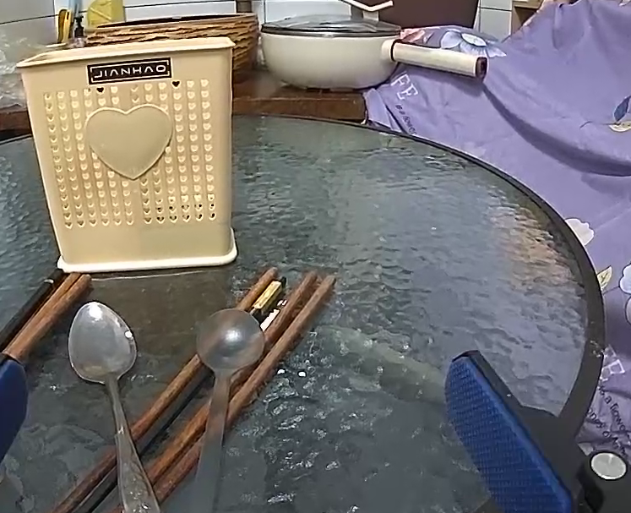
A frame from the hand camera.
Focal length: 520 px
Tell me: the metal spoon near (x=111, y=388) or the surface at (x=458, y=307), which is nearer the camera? The metal spoon near (x=111, y=388)
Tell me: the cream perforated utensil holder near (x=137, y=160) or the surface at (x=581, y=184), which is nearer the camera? The cream perforated utensil holder near (x=137, y=160)
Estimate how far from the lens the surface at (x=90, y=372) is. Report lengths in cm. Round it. Around 25 cm
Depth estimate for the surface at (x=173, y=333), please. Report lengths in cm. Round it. Around 30 cm
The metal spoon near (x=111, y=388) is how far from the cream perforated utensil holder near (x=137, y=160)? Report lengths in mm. Around 155 mm
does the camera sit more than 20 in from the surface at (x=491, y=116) Yes
